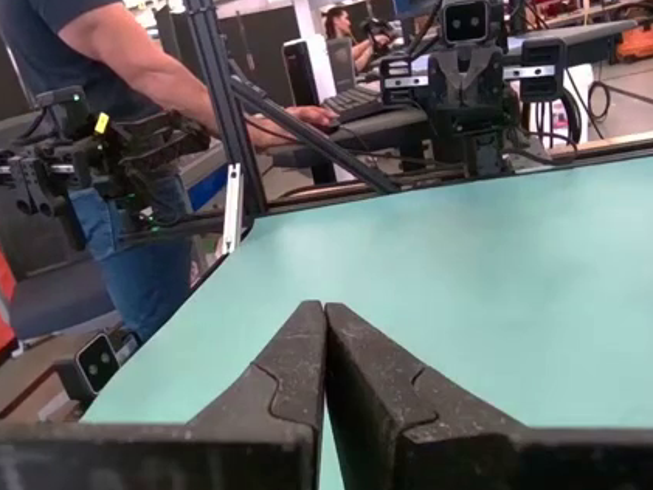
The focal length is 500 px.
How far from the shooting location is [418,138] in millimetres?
1206

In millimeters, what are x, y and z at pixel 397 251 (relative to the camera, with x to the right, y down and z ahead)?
(84, 8, 617)

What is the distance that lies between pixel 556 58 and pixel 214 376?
0.48 metres

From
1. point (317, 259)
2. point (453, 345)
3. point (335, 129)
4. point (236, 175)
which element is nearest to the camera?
point (453, 345)

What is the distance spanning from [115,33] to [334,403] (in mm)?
935

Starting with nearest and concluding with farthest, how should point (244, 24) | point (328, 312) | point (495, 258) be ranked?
point (328, 312), point (495, 258), point (244, 24)

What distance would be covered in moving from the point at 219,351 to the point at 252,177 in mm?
432

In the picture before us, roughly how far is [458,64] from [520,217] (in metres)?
0.20

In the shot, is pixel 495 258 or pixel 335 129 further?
pixel 335 129

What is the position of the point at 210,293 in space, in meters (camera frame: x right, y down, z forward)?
(-0.146, 0.061, 0.616)

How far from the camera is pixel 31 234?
2130 mm

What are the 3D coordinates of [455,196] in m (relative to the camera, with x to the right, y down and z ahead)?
(0.190, -0.073, 0.771)

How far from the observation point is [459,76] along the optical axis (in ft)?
1.89

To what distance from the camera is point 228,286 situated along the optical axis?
62.5 cm

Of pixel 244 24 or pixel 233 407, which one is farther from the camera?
pixel 244 24

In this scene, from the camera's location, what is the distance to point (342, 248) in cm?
66.6

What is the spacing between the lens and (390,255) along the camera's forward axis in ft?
2.02

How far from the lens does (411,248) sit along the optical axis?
2.029ft

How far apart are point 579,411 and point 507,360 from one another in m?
0.07

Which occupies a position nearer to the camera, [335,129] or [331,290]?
[331,290]

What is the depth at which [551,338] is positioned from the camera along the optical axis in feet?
1.31

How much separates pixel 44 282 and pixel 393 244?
189.5cm

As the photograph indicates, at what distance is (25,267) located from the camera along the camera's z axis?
2159 mm
